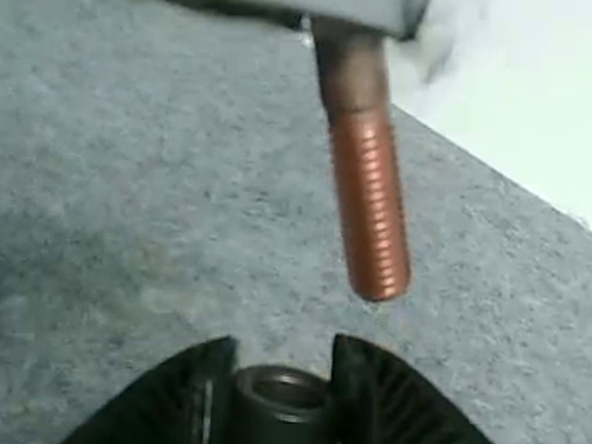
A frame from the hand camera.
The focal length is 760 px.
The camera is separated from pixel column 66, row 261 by 33 centimetres.
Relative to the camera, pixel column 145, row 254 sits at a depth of 35 centimetres.
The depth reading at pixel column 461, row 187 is 49 centimetres.
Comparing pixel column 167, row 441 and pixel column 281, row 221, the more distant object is pixel column 281, row 221.
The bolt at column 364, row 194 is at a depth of 11 centimetres.
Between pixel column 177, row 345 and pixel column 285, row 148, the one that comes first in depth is pixel column 177, row 345.
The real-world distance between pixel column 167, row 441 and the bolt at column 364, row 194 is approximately 4 centimetres.
